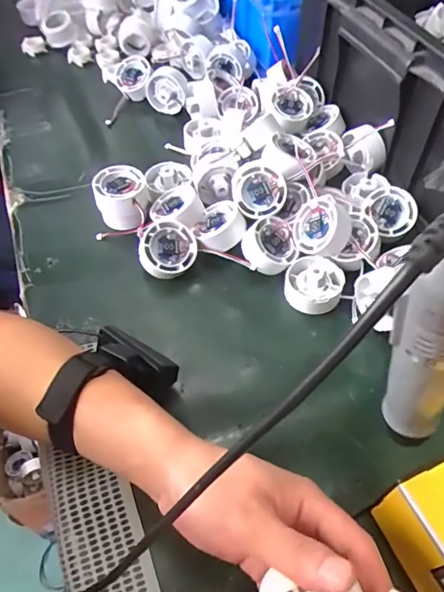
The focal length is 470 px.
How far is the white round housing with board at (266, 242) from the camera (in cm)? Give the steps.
Edge pixels: (259, 219), (278, 274)
Actual span ≈ 5.8 cm
Span in the image = √((278 − 259)² + (274 − 219)²) = 58 px
Depth = focal length × actual span / span in the image = 470 × 5.8 / 58 = 47.0 cm
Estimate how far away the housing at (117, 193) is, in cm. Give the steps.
Edge pixels: (121, 164), (120, 231)
Actual span ≈ 7.1 cm
Span in the image = √((121 − 120)² + (231 − 164)²) = 67 px
Depth = focal length × actual span / span in the image = 470 × 7.1 / 67 = 49.8 cm
